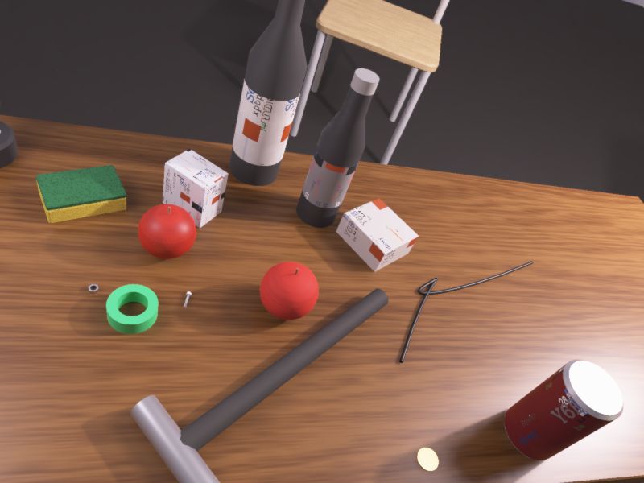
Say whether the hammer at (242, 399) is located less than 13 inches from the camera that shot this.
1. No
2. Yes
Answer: 1
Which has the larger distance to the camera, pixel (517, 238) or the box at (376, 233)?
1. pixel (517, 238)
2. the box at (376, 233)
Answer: 1
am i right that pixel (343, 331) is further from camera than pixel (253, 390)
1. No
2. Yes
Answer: 2
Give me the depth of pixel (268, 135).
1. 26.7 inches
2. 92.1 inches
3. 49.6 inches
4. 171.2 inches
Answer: 1
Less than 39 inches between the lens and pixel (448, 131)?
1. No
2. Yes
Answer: 1
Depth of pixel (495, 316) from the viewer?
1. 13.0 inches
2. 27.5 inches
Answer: 2
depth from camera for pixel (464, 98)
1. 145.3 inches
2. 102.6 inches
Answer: 2
